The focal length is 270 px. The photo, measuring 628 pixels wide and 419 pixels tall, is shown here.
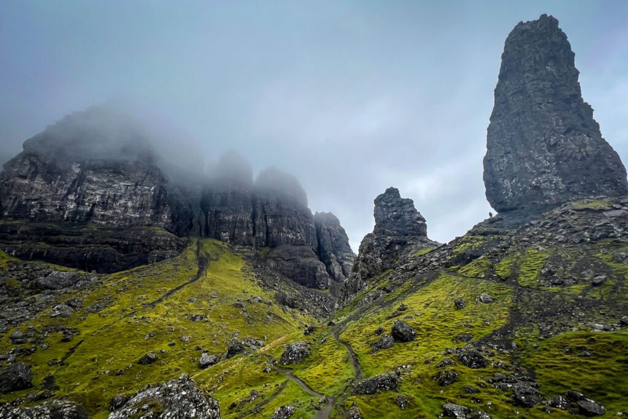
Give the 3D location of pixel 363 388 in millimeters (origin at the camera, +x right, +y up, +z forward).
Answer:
(8408, -30123, 45750)

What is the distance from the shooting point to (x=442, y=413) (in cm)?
3684

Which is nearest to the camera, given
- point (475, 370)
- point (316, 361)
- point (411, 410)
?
point (411, 410)

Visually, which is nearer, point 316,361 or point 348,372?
point 348,372

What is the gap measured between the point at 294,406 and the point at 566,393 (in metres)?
39.0

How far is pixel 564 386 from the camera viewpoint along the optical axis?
38656 millimetres

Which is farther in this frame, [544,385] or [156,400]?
[544,385]

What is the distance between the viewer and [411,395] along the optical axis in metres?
41.8

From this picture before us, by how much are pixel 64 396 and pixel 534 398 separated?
9110 centimetres

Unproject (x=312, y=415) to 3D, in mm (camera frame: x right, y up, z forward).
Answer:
(-236, -31632, 41875)

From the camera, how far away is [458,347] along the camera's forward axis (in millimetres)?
54750

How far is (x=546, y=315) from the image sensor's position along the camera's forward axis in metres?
59.8

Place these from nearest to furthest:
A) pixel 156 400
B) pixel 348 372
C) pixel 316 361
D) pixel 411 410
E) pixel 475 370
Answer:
pixel 156 400 < pixel 411 410 < pixel 475 370 < pixel 348 372 < pixel 316 361

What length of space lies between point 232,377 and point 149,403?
154 feet

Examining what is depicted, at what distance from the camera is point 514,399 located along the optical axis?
1479 inches

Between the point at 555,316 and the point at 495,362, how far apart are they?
71.9 ft

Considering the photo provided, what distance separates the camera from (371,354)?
206 feet

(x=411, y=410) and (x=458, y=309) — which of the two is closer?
(x=411, y=410)

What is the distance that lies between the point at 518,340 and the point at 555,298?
20.8m

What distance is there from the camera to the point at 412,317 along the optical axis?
75062 mm

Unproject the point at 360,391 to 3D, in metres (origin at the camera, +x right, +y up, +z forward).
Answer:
(7.84, -30.45, 45.47)

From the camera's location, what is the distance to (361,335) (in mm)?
75562

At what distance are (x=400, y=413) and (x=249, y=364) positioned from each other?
165 feet
